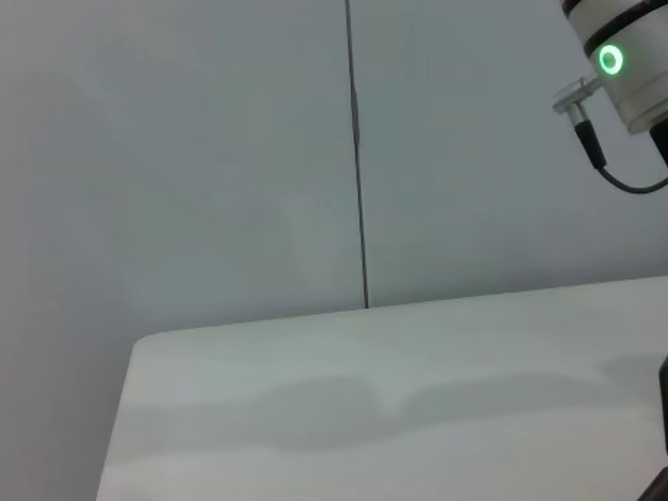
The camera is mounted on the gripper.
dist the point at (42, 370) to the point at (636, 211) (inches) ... 24.5
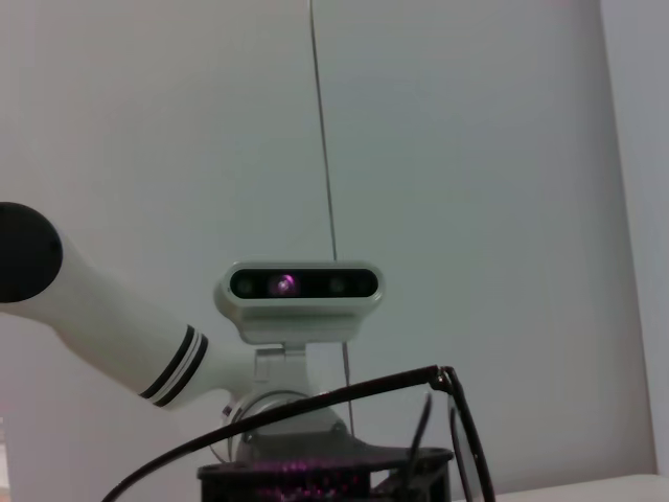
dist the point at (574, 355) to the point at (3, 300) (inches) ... 27.3
